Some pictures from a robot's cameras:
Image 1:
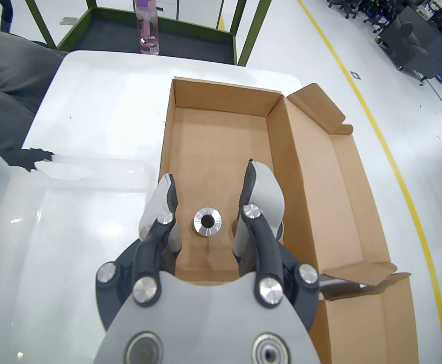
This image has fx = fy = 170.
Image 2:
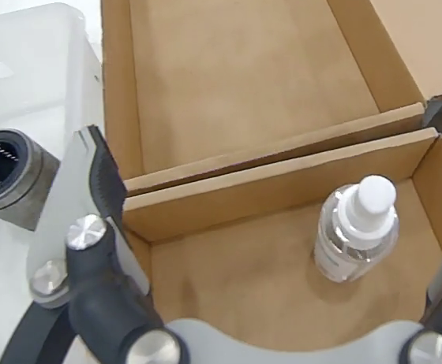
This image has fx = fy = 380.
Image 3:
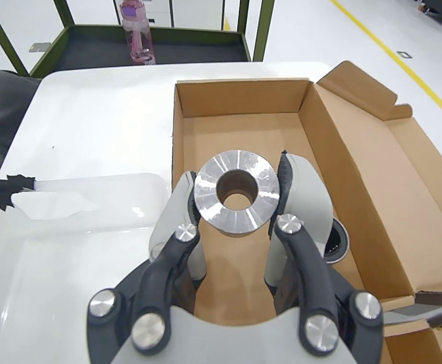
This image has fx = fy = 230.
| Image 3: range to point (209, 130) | 38.2 cm |
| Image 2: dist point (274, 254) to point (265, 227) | 2.0 cm |
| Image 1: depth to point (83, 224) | 24.6 cm |
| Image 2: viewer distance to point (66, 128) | 24.2 cm |
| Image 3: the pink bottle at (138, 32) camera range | 68.0 cm |
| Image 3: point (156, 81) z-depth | 45.5 cm |
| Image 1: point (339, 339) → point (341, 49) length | 298.0 cm |
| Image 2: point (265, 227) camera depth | 29.6 cm |
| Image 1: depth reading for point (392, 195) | 125.9 cm |
